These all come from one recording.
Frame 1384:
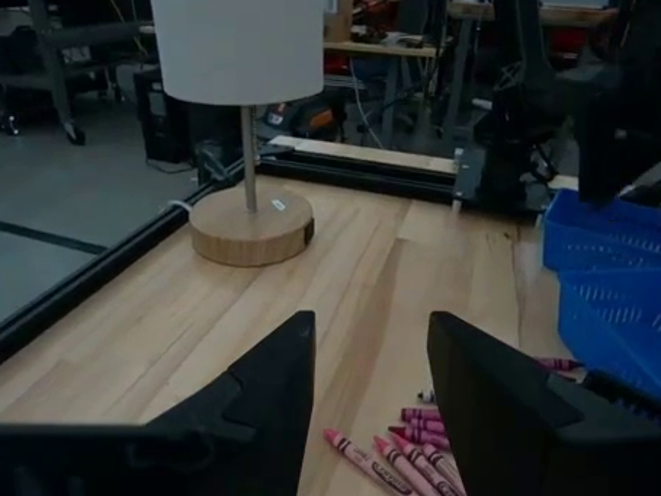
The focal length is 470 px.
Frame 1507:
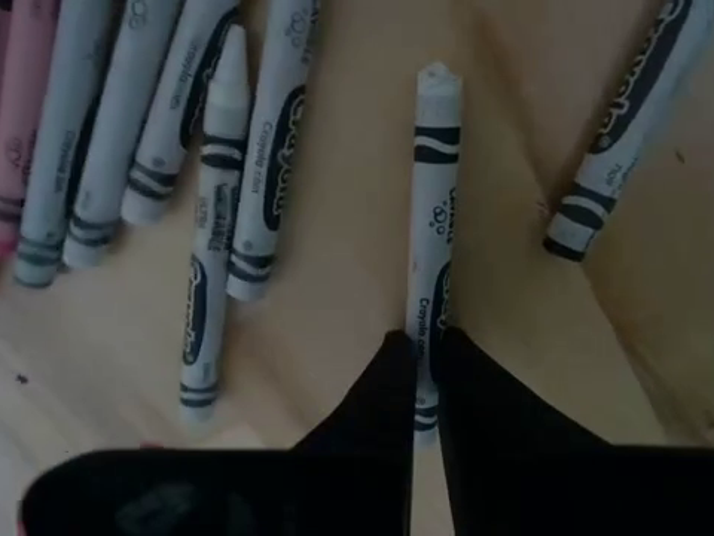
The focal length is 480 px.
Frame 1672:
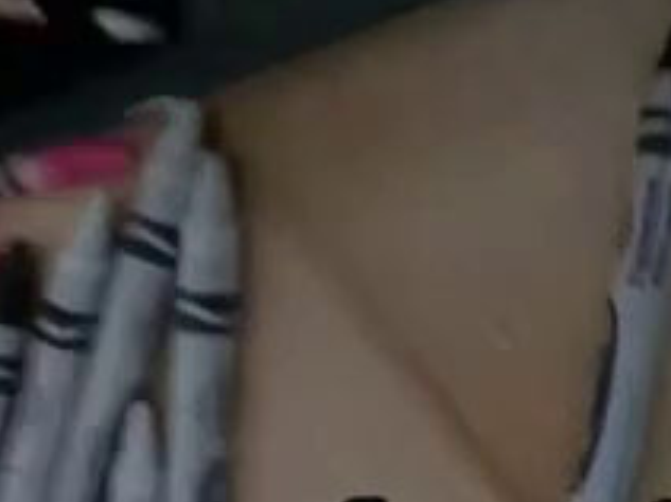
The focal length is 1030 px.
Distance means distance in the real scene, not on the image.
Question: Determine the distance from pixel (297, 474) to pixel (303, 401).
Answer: about 0.01 meters

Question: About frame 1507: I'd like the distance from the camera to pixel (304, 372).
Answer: about 0.12 meters

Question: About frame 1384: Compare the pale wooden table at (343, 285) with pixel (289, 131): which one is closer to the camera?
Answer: the pale wooden table at (343, 285)

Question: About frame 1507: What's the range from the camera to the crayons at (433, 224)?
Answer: about 0.09 meters

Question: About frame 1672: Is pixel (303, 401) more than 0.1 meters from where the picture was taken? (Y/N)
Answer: Y

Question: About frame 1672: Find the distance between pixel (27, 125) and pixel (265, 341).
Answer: about 0.06 meters

